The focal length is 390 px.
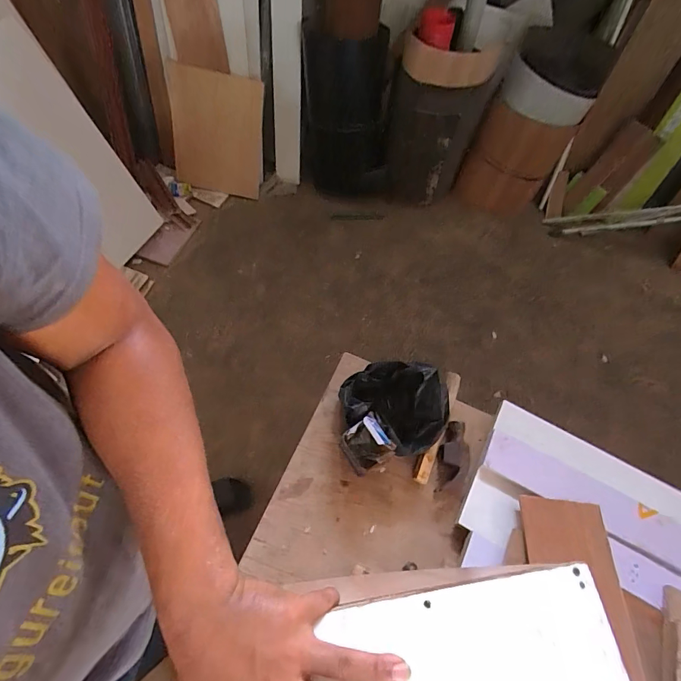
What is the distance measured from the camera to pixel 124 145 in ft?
5.811

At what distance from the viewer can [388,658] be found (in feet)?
1.016

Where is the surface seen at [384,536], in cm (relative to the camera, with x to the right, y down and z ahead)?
(7.3, 32.3, 64.4)

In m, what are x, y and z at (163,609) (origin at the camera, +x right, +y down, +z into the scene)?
(-0.128, 0.194, 0.281)

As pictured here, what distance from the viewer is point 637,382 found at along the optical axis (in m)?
1.704

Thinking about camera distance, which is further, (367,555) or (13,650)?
(367,555)

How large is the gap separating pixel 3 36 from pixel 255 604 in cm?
161.3

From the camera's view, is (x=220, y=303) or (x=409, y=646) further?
(x=220, y=303)

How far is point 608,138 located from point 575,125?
0.239 m

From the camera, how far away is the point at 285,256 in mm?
1932

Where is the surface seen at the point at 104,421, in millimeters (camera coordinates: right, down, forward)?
(-181, 62, 299)

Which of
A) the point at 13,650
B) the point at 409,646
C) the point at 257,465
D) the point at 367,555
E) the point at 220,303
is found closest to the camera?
the point at 13,650

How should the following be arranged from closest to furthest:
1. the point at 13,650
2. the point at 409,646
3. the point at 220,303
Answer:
1. the point at 13,650
2. the point at 409,646
3. the point at 220,303

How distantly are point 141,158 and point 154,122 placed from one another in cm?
20.8

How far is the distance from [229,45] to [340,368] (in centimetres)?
168.1

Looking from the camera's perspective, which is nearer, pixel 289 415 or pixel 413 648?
pixel 413 648

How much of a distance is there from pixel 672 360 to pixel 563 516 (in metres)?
1.640

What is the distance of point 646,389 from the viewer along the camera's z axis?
5.564 feet

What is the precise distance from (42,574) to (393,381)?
1.692 feet

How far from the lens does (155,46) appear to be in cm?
154.8

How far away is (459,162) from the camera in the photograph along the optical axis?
6.745 ft

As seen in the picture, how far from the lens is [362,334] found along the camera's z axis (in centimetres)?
172.2

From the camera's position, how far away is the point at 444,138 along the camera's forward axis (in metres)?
1.902
